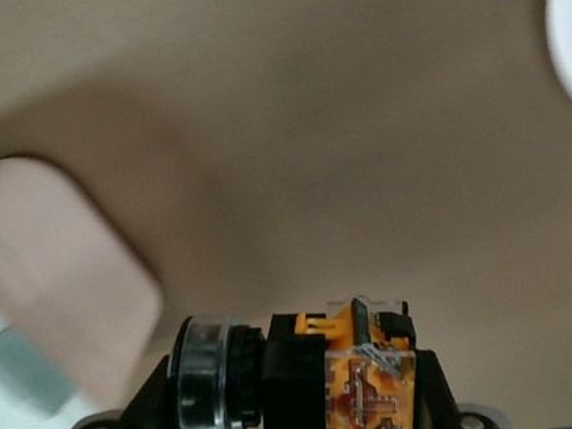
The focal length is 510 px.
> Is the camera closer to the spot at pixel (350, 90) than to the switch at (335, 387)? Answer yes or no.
No
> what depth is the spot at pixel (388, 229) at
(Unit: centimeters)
38.0 centimeters.
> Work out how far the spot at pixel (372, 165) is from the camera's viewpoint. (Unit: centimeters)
Roughly 34.9 centimeters.
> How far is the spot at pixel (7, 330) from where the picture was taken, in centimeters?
It's 31.9 centimeters away.
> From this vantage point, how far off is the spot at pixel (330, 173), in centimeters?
The spot at pixel (330, 173) sits about 36.2 centimeters away.
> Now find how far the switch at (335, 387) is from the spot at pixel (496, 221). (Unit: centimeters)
I'd say 26.0 centimeters.
